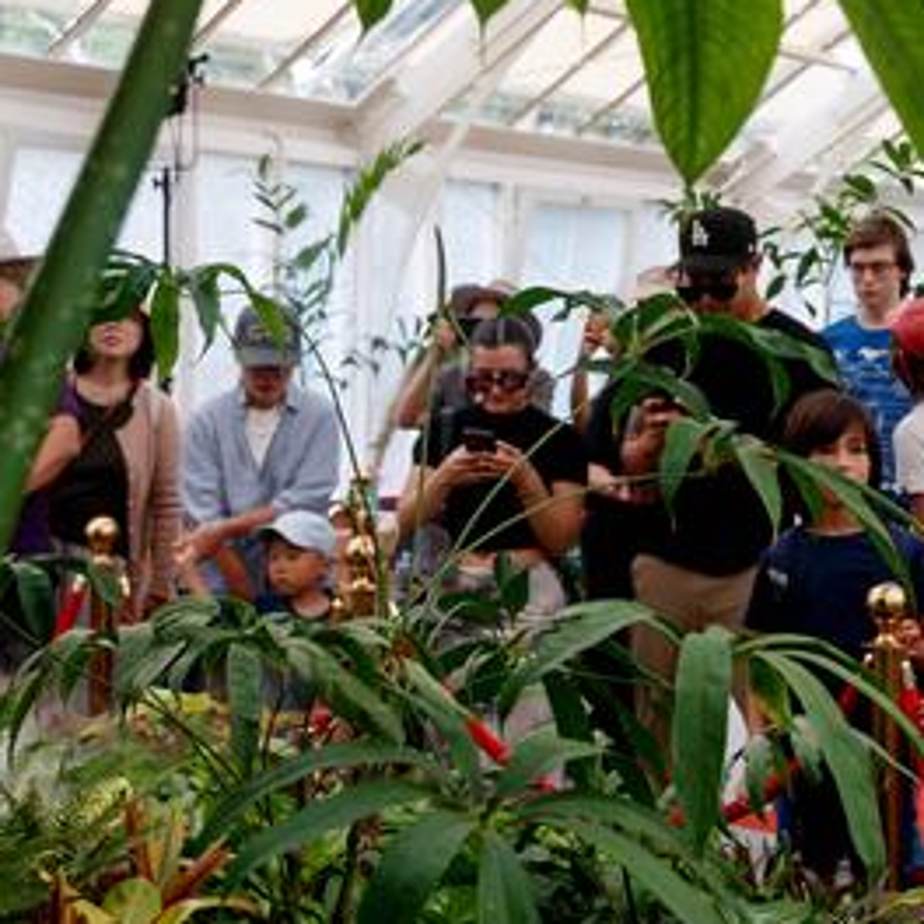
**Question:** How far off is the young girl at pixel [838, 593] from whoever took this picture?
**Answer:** Looks like 4.82 m.

